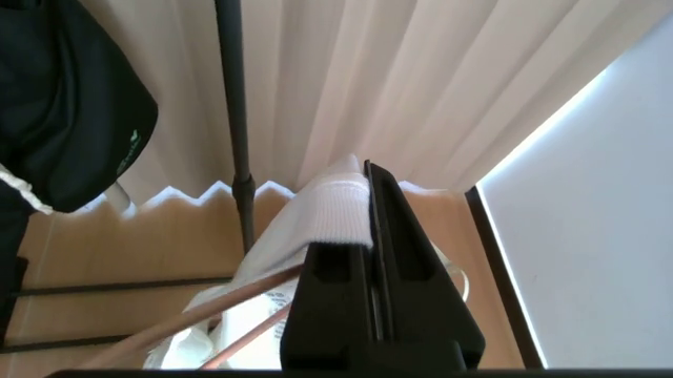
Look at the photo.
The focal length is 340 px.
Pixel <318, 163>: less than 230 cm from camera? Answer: yes
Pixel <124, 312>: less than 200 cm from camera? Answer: yes
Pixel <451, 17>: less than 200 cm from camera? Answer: yes
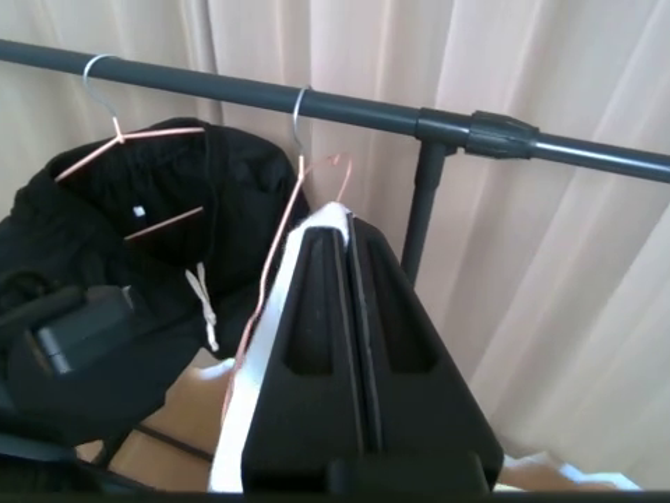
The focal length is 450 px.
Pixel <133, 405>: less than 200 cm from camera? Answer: yes
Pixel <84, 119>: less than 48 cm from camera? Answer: no
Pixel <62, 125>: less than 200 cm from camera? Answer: yes
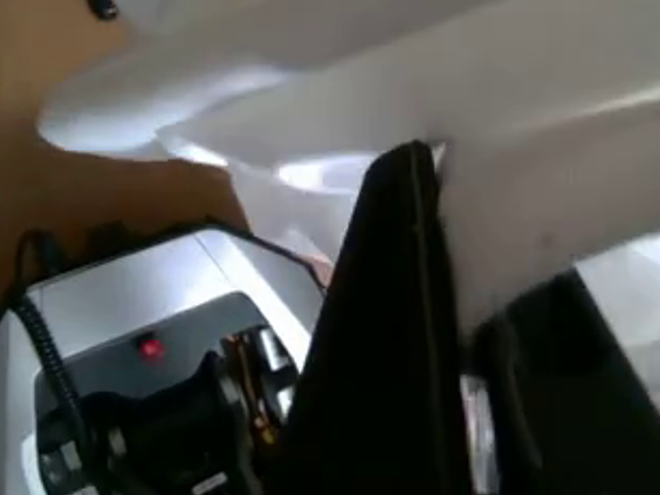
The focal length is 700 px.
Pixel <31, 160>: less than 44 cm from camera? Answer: no
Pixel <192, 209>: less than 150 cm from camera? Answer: yes
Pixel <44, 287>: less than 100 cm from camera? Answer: yes
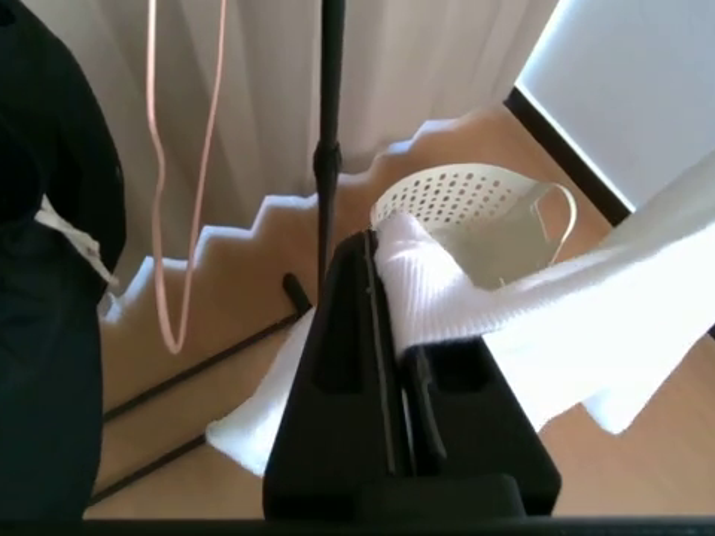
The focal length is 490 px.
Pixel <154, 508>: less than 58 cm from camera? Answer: no
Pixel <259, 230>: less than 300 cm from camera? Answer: yes
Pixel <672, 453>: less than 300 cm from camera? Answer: yes
